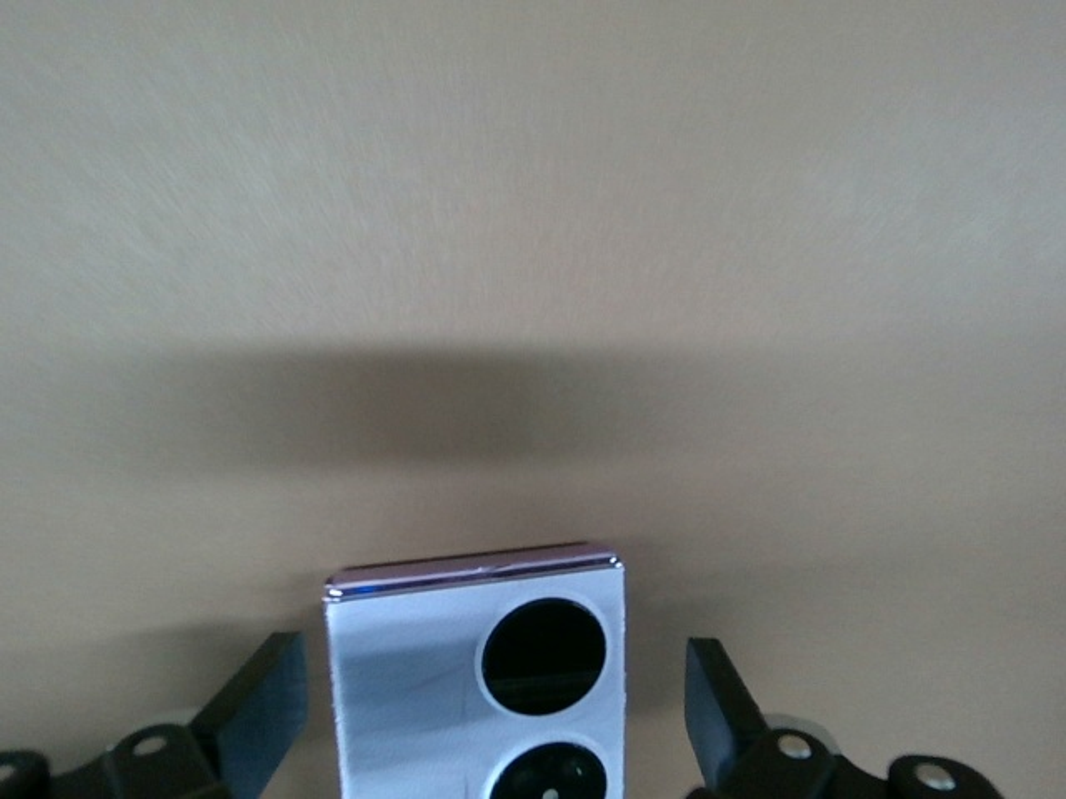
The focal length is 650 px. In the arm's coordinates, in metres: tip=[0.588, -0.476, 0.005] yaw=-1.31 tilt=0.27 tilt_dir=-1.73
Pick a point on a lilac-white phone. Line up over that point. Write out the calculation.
Lilac-white phone: at (475, 674)
Spot straight below the gripper: (497, 650)
Gap right in the image ≈ -0.007 m
Gap up in the image ≈ -0.001 m
Image right, in the arm's axes = (cos(yaw), sin(yaw)) = (cos(-1.31), sin(-1.31)) = (0.258, -0.966)
Image up, in the arm's axes = (-sin(yaw), cos(yaw)) = (0.966, 0.258)
Move = gap right · image right + gap up · image up = -0.007 · (0.258, -0.966) + (-0.001) · (0.966, 0.258) = (-0.003, 0.007) m
Target = tip + move = (0.588, -0.476) + (-0.003, 0.007) = (0.585, -0.469) m
Length of the move = √((-0.003)² + 0.007²) = 0.008 m
Lined up already (within 0.02 m)? 0.008 < 0.02, so yes
